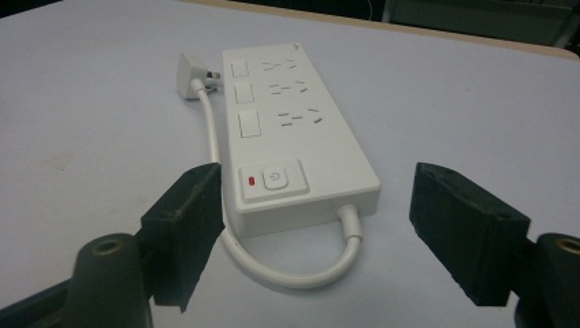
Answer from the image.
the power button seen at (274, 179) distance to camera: 17.5 cm.
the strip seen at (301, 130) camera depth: 21.1 cm.
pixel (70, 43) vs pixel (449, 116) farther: Pixel (70, 43).
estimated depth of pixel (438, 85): 30.6 cm.
